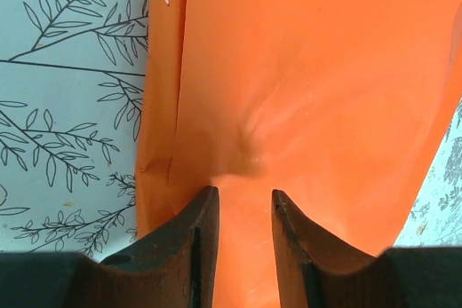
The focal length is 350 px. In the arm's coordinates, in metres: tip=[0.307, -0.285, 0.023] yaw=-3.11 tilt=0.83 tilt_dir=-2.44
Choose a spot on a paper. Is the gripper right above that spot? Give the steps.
Paper: pixel (332, 70)
Where the gripper would land: (233, 188)
Gap right in the picture: about 0.058 m
Gap up in the picture: about 0.045 m
Picture right, in the arm's axes = (cos(yaw), sin(yaw)) = (cos(-3.11), sin(-3.11)) = (-1.000, -0.032)
Picture up, in the arm's axes = (-sin(yaw), cos(yaw)) = (0.032, -1.000)
Move = gap right * picture right + gap up * picture up = 0.058 * (-1.000, -0.032) + 0.045 * (0.032, -1.000) = (-0.057, -0.047) m
New position = tip + move = (0.307, -0.285) + (-0.057, -0.047) = (0.250, -0.332) m
Distance to move = sqrt((-0.057)^2 + (-0.047)^2) = 0.074 m
Lined up (within 0.02 m)? 0.074 >= 0.02, so no
